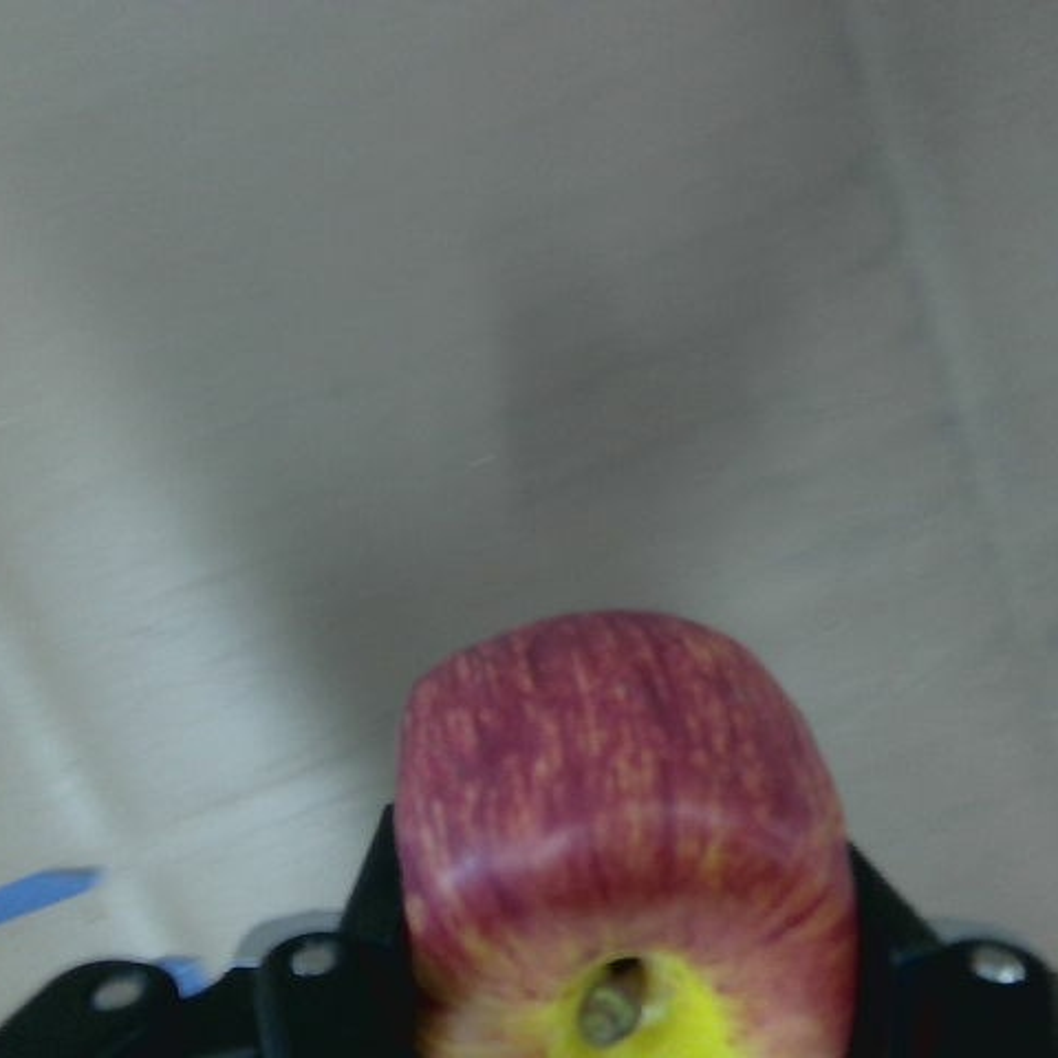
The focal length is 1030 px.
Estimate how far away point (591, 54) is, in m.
0.24
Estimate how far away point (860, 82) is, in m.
0.24
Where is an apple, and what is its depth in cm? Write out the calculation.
Location: (624, 847)
Endpoints: (397, 835), (843, 835)
Size in pixels = 843 - 397 = 446 px
Actual size ≈ 5.2 cm
Distance = focal length · actual size / size in pixels = 1030 · 5.2 / 446 = 12.0 cm
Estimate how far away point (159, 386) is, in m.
0.26
